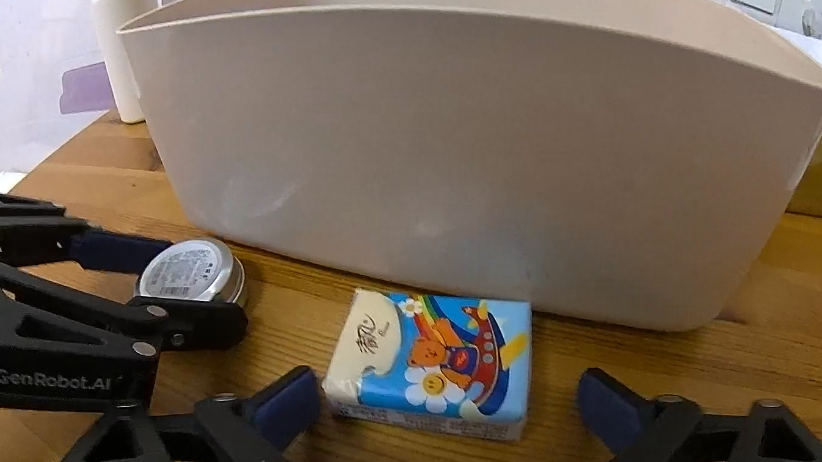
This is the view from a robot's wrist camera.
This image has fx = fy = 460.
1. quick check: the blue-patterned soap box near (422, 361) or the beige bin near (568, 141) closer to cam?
beige bin
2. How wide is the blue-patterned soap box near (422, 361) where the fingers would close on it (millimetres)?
62
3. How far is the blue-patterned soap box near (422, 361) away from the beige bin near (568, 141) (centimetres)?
7.8
